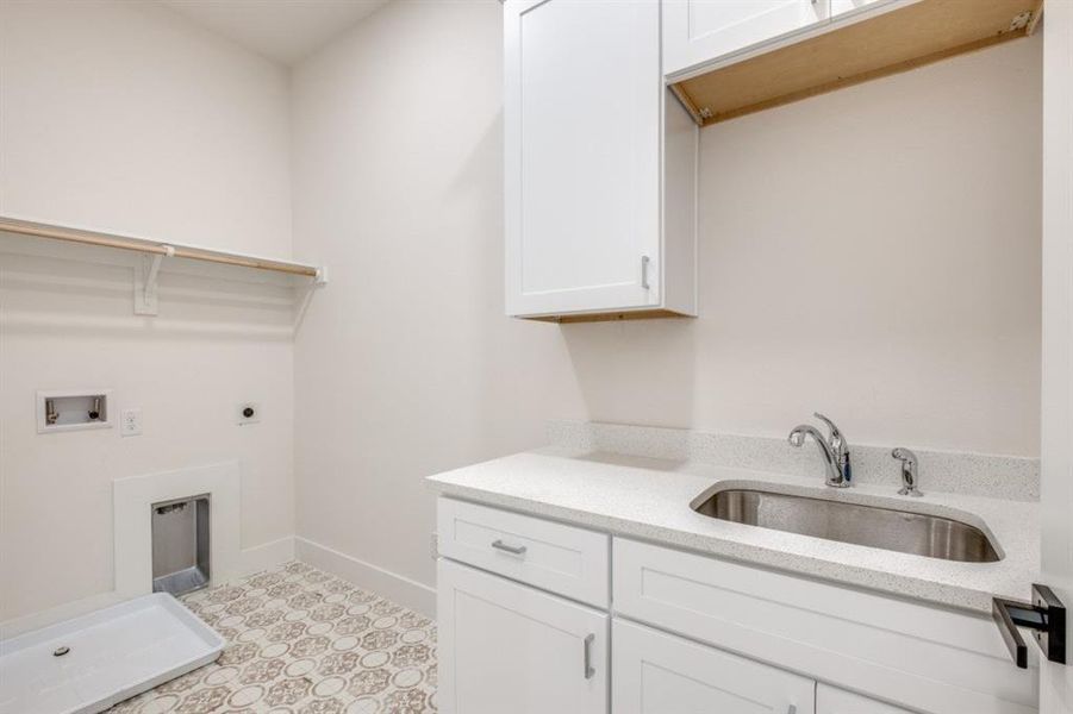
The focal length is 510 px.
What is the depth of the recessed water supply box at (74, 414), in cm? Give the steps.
Opposite edges: (37, 415), (111, 411)
Real span ≈ 31.3 cm
Span in the image = √((111 - 37)² + (415 - 411)²) = 74 px
Distance from the camera = focal length · real span / span in the image = 510 · 31.3 / 74 = 215.7 cm
